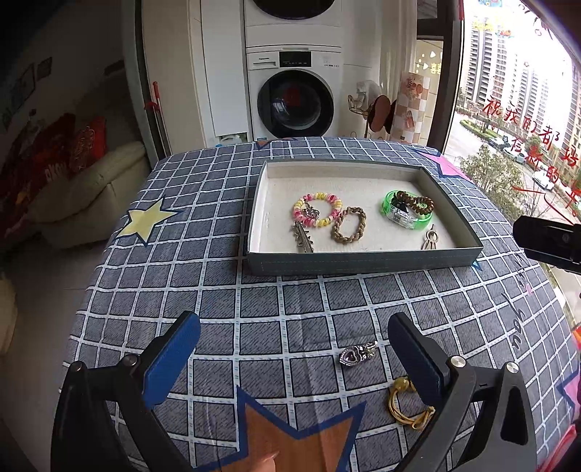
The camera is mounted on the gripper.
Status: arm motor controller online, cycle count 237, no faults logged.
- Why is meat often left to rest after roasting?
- Resting lets the juices settle back through the meat, so less runs out when it is carved.
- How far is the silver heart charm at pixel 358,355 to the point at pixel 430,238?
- 18.9 centimeters
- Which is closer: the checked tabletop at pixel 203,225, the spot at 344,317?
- the spot at 344,317
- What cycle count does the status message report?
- 237 cycles
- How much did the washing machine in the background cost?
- The photo can't tell us what the washing machine cost.
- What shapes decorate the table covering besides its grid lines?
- Stars
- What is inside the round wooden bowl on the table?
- The container on the table isn't a round wooden bowl but a rectangular tray, and it holds bracelets and other small accessories.
